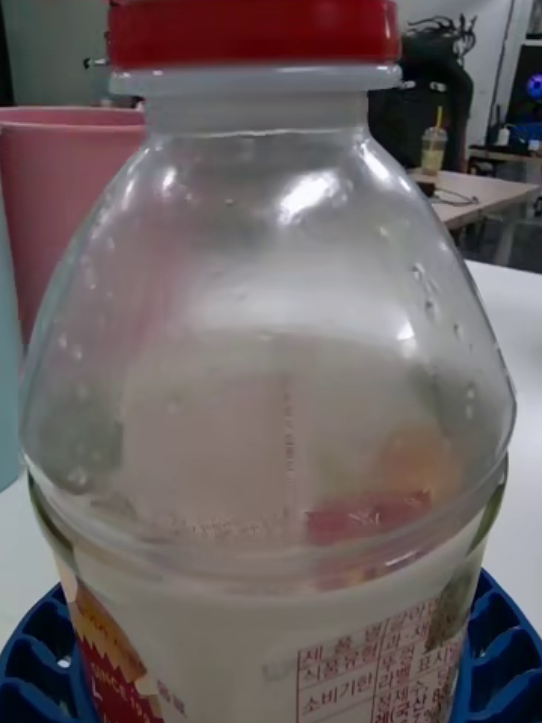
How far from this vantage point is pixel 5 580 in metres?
0.329

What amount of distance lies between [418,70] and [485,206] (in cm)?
159.1

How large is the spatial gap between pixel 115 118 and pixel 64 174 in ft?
0.507

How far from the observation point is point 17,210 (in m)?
0.405

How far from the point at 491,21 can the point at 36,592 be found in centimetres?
621.4

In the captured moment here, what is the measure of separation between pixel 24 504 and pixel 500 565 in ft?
0.988

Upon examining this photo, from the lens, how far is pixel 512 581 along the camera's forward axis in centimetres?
33.9

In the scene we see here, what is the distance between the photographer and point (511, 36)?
5325 millimetres

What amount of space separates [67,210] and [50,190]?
0.62 inches

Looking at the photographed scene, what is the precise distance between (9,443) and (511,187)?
7.007ft

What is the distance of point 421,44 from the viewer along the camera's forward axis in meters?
2.966

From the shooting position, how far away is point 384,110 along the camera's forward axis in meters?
3.134

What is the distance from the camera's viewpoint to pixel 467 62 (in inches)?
214.30

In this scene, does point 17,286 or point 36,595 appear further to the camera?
point 17,286

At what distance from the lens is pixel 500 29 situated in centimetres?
523.3

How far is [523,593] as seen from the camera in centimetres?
33.1

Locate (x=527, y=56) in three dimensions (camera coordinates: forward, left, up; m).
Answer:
(3.342, -1.455, 1.729)

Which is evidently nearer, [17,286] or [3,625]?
[3,625]

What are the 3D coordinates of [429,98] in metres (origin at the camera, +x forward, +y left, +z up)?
(3.056, -0.818, 1.355)

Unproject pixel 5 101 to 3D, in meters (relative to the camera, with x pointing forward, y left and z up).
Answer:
(0.860, 0.382, 0.374)
